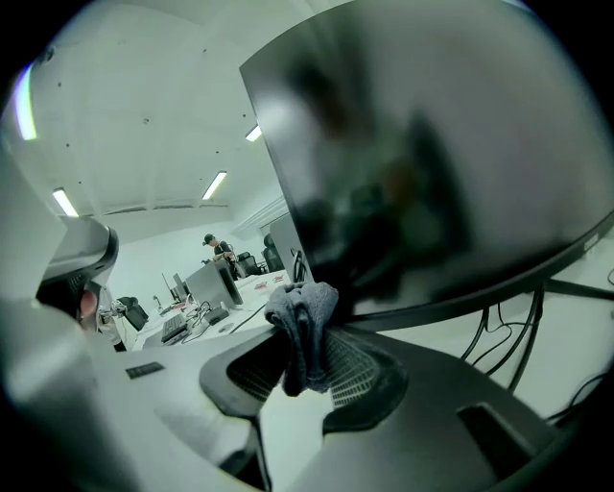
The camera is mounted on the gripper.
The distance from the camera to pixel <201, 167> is 278 centimetres.
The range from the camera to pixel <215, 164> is 291 centimetres.
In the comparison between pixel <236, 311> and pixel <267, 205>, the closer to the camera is pixel <236, 311>.
